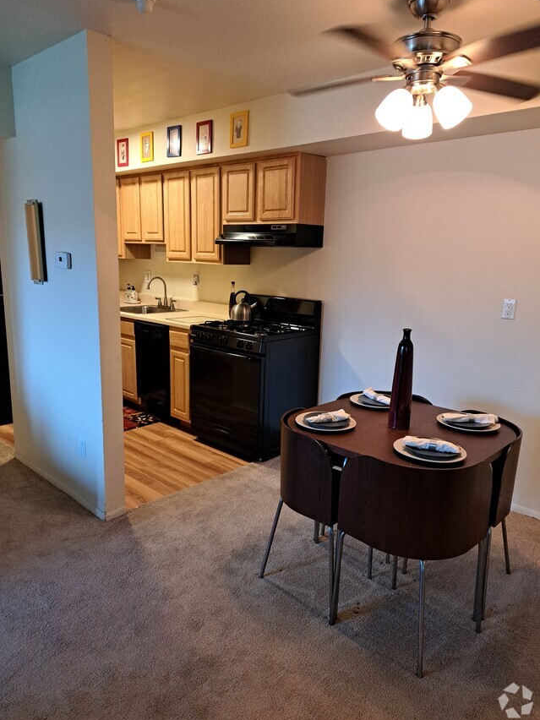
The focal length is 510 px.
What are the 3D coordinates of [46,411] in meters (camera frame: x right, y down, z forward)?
(-1.45, 0.33, 3.30)

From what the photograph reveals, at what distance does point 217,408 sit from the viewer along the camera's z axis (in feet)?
13.0

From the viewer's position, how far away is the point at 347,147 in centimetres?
338

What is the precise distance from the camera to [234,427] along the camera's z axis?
3.86 metres

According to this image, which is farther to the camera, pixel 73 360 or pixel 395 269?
pixel 395 269

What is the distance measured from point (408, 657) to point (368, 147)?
115 inches

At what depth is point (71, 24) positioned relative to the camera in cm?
239

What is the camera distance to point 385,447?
202 cm

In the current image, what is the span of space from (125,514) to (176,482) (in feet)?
1.64

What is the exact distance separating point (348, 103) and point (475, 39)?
0.79m

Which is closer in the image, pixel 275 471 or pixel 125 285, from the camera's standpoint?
pixel 275 471

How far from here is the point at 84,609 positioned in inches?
86.2

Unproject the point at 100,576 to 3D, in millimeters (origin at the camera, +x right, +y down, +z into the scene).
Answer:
(-802, 1023, 2408)

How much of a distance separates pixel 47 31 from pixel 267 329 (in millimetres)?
2260

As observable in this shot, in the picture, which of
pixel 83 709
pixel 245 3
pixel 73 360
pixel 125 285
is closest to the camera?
pixel 83 709

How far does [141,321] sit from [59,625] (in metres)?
2.87

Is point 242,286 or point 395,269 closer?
point 395,269

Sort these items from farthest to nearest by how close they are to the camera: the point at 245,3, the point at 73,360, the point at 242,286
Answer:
the point at 242,286
the point at 73,360
the point at 245,3

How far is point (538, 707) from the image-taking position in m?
1.76

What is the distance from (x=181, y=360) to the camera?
13.9 ft

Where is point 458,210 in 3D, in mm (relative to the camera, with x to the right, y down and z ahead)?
(1158, -916, 3144)

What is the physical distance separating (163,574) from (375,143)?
2800 millimetres

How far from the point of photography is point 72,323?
2896mm
